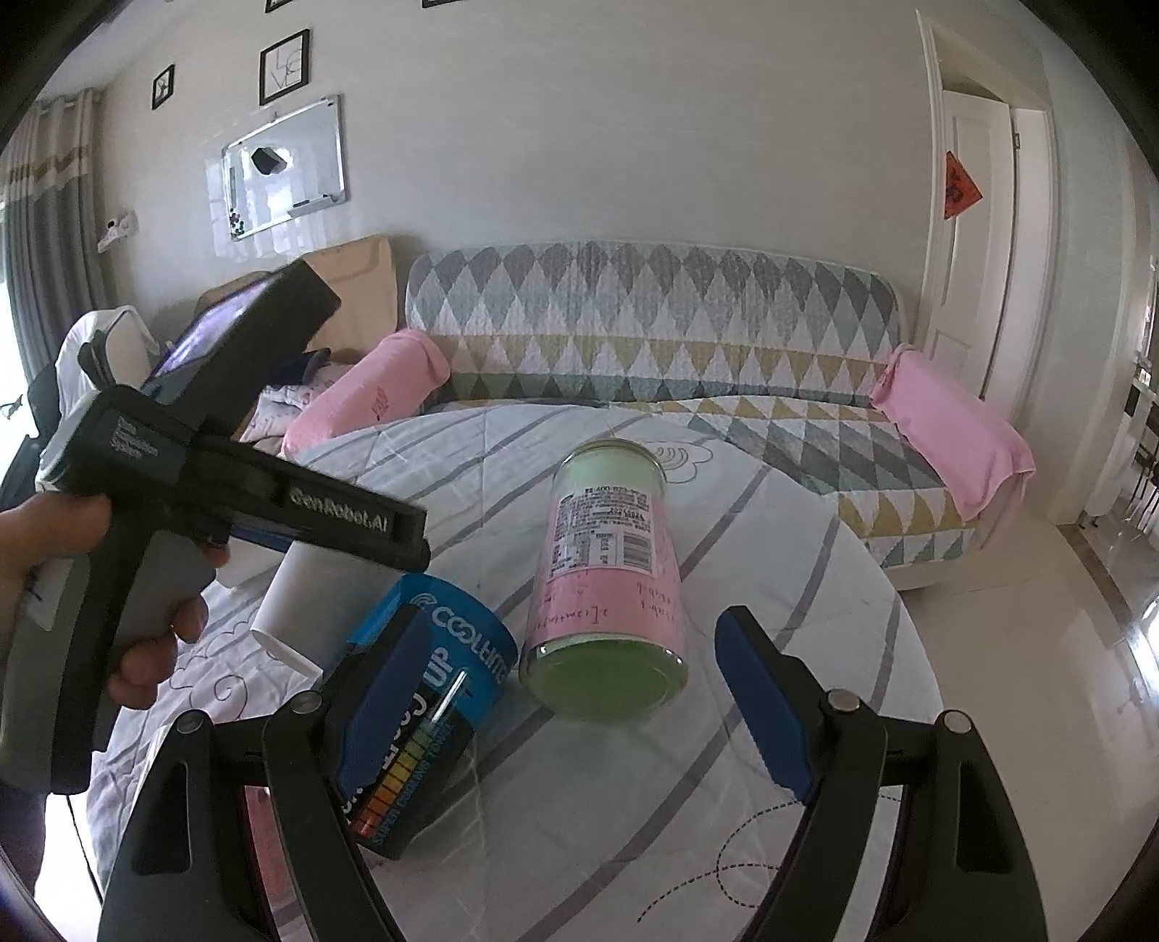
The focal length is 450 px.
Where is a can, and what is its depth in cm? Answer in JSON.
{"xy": [605, 619], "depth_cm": 15.1}
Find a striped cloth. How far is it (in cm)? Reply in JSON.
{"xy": [658, 829], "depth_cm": 13.6}
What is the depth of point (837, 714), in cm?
6.5
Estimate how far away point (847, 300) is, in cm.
109.2
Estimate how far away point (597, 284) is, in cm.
114.9
